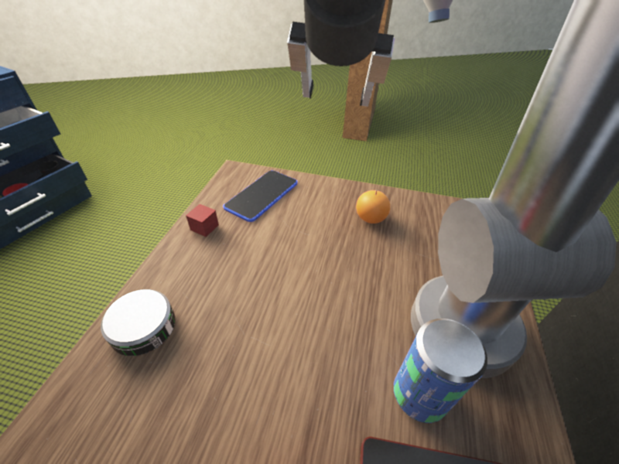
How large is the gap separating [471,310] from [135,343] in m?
0.41

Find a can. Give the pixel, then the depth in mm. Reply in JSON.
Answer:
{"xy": [138, 322], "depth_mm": 424}

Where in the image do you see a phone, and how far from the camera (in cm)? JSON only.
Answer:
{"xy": [260, 196], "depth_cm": 66.3}

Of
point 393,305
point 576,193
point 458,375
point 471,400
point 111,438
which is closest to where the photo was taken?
point 576,193

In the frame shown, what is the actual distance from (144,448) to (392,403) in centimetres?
28.1

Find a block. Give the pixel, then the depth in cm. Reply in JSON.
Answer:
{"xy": [202, 220], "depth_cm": 56.6}

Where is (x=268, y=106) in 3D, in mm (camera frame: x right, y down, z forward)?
(-321, -976, 2557)

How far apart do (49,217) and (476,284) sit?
1.85 m

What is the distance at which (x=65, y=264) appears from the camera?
1.38 metres

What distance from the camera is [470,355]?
1.022 ft

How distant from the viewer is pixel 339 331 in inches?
18.13

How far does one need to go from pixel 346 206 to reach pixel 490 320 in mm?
345

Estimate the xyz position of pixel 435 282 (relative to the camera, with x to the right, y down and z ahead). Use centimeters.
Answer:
(18.4, 7.4, 48.2)

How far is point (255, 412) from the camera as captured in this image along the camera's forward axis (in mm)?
383

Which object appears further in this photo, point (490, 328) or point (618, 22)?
point (490, 328)

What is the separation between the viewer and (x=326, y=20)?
11.35 inches

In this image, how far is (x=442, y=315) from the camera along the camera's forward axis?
0.44 metres

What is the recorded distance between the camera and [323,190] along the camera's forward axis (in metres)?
0.69

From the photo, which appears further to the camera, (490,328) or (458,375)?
(490,328)

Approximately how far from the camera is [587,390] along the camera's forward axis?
0.68 m
